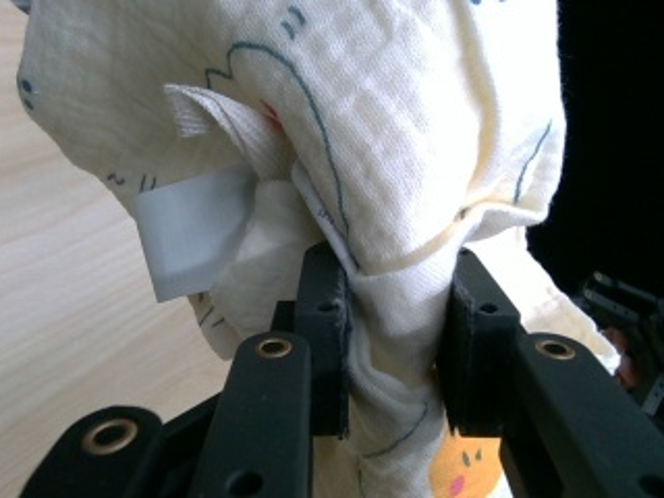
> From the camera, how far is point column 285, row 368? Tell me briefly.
Roughly 68 millimetres from the viewpoint.
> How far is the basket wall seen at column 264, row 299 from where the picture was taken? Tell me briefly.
The camera can't see the basket wall from here.
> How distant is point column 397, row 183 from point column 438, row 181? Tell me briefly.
Just about 8 millimetres.
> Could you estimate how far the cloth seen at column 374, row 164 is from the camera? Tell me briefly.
It's 81 millimetres away.
